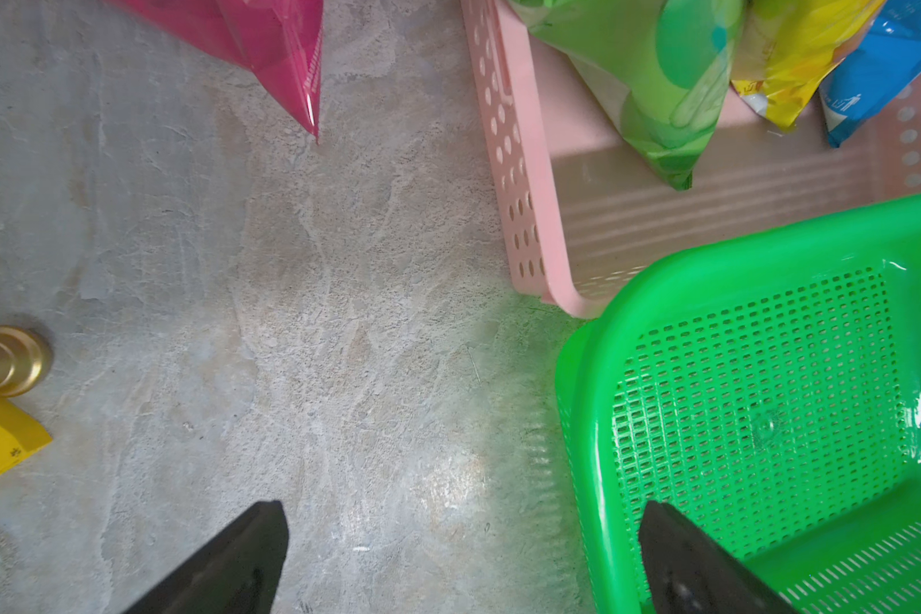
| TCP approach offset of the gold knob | 76 mm |
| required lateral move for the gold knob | left |
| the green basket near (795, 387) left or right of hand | right |
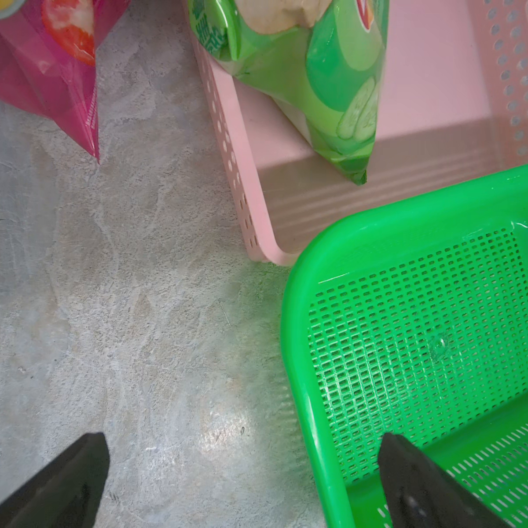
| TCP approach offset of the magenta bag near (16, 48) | 110 mm |
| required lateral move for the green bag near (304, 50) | right |
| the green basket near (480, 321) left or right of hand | right |
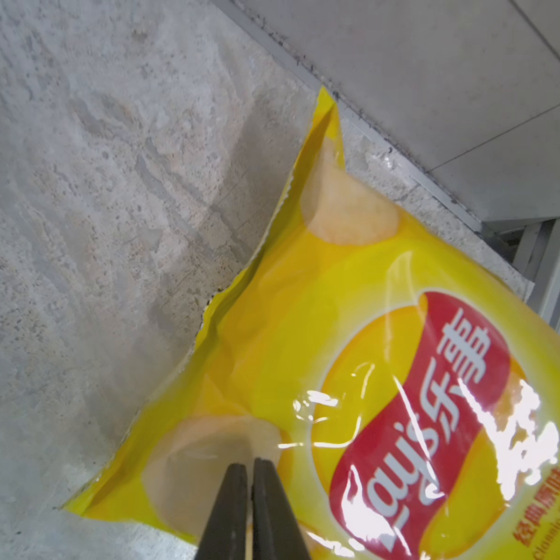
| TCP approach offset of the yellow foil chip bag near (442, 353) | 15 mm |
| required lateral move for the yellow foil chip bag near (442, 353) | right |
